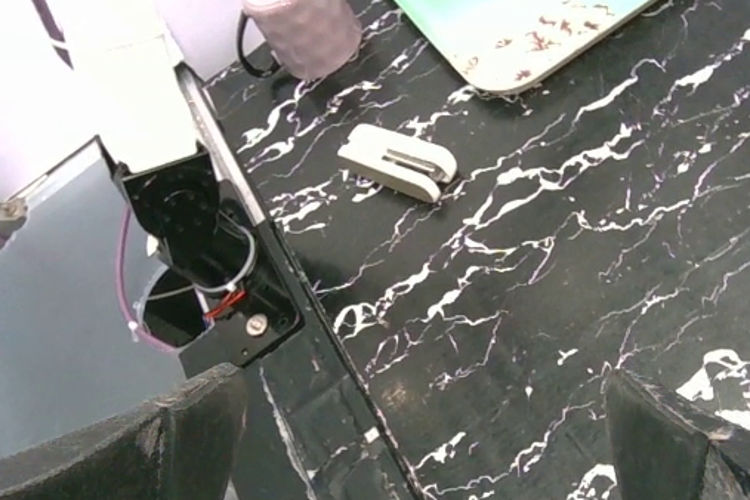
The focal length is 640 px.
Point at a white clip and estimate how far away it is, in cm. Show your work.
Location: (404, 163)
Endpoints: (387, 187), (407, 136)
Size in pixels = sqrt((407 - 387)^2 + (187 - 136)^2) = 55 px
Physical size ≈ 4.5 cm
Distance = focal length * physical size / size in pixels = 640 * 4.5 / 55 = 52.4 cm
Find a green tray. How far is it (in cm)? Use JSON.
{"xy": [512, 5], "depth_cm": 58.7}
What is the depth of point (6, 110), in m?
0.670
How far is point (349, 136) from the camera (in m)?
0.552
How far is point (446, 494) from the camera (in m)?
0.423
